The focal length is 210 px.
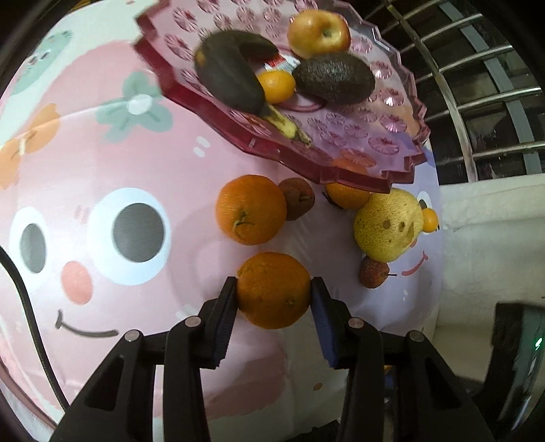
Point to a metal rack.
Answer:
[477,85]

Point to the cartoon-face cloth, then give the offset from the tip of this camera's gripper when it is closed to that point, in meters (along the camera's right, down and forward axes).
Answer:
[136,289], offset (-0.095, 0.007, -0.009)

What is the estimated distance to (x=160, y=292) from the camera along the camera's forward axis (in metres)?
0.13

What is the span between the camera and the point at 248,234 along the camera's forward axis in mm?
120

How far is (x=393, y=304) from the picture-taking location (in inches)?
8.84

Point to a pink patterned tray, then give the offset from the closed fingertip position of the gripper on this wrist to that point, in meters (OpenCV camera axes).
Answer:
(391, 143), offset (0.107, -0.113, 0.023)

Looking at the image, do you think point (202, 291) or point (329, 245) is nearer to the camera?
point (202, 291)

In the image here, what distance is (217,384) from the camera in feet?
0.46

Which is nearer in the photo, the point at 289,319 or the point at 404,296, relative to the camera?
the point at 289,319

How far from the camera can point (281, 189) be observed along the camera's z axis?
5.71 inches

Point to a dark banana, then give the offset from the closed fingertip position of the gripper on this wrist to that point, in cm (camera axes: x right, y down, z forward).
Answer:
(228, 81), offset (-2.3, -11.4, -4.1)

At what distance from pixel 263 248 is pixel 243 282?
0.183ft

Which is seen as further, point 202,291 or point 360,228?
point 360,228

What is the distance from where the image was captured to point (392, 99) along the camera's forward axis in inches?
6.67

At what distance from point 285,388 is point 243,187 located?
19.1 cm

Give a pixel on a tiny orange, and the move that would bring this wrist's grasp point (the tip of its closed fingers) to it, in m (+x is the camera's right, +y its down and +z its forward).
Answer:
(430, 220), offset (0.213, -0.049, 0.093)

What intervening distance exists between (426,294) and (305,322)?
9.64 inches

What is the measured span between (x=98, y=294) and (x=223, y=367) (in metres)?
0.12

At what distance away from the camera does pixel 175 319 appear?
0.13 meters

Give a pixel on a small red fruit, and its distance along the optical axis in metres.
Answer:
[373, 272], 0.178 metres

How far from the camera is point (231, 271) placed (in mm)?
149

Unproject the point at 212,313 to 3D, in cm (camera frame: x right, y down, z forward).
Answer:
(-2.6, 3.7, 8.5)

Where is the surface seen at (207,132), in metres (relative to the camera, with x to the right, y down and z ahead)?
(-0.049, -0.075, 0.142)
